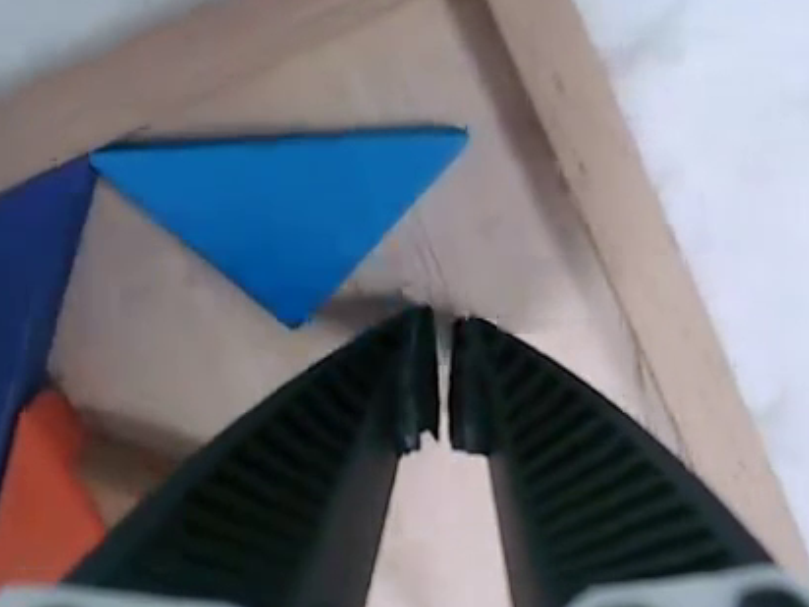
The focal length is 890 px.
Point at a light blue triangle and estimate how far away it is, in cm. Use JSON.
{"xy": [281, 205], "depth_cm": 12.6}
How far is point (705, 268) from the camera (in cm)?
13.7
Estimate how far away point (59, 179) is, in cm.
12.3
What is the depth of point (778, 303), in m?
0.139
